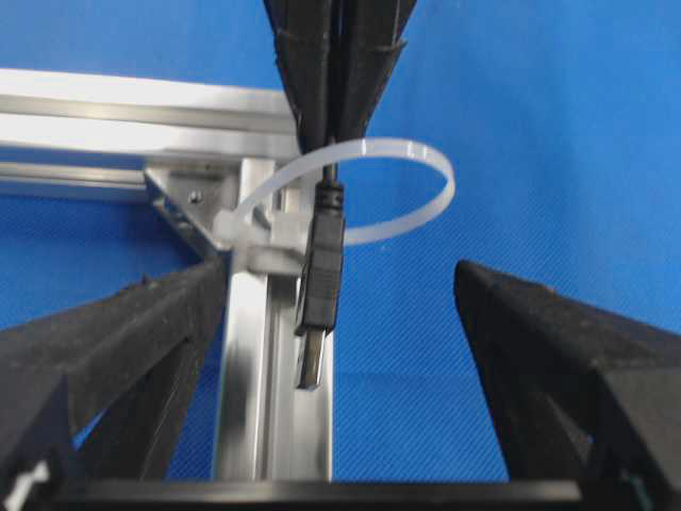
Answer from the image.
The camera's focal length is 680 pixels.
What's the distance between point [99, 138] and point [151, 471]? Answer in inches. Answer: 4.8 in.
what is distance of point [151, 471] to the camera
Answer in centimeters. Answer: 11.6 cm.
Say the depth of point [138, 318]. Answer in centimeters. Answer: 10.3 cm.
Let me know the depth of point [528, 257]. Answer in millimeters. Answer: 238 mm.
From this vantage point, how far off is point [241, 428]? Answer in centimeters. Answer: 17.0 cm.
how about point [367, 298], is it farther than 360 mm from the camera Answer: No.
